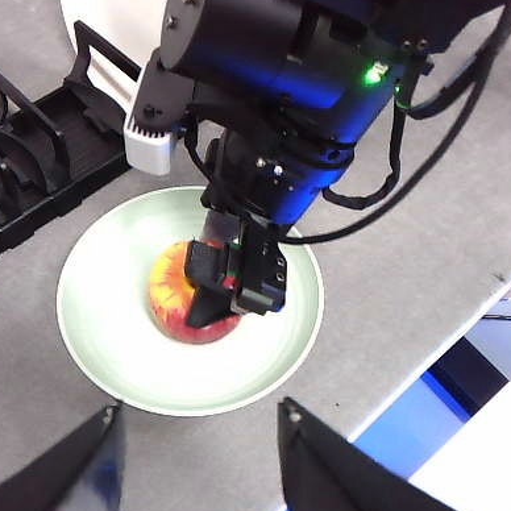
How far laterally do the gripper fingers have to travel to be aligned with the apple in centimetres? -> About 2.4 centimetres to the left, I think.
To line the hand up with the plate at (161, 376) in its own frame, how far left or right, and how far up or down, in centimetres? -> Move 3.1 centimetres to the left and 13.7 centimetres down.
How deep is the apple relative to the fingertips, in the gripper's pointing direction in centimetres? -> 29.8 centimetres along the approach axis.
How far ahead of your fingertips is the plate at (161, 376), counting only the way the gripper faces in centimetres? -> Around 28.7 centimetres forward.
